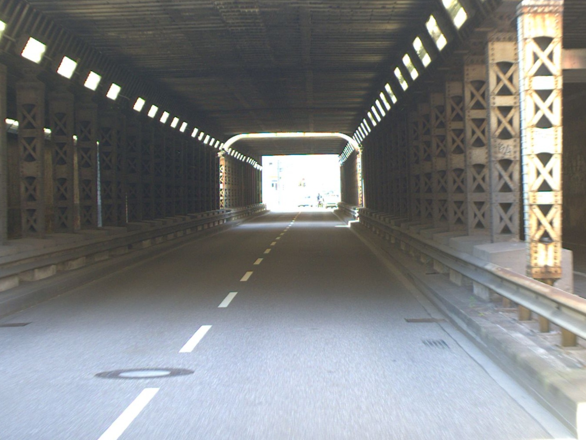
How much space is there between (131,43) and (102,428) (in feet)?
70.5

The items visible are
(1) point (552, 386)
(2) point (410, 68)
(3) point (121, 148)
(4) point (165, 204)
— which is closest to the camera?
(1) point (552, 386)

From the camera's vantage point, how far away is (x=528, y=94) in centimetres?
2054

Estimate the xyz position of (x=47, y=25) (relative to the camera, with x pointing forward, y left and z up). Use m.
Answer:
(25.98, 4.22, 3.32)

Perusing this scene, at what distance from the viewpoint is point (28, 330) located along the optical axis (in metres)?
19.0

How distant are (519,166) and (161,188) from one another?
26927 mm

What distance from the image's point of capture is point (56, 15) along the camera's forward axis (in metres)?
25.9

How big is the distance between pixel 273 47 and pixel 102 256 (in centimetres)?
602

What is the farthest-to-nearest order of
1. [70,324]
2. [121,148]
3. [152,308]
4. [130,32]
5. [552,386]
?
1. [121,148]
2. [130,32]
3. [152,308]
4. [70,324]
5. [552,386]

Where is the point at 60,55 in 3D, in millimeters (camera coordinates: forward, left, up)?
(26904, 4139, 2914)

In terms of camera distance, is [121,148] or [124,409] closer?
[124,409]

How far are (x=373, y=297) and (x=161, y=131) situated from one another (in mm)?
24199

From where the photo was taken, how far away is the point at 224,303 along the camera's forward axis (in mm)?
22117

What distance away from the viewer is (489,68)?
23955 mm

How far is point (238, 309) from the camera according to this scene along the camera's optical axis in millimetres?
20881

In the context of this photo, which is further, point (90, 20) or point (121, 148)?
point (121, 148)

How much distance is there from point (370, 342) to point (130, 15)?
39.0 ft

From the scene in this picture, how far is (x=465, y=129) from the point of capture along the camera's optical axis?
2744cm

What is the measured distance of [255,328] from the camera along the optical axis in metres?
18.1

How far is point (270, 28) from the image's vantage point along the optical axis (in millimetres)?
28936

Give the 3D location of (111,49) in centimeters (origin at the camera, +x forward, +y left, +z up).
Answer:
(3219, 387, 362)

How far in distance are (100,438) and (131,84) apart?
27.0 m
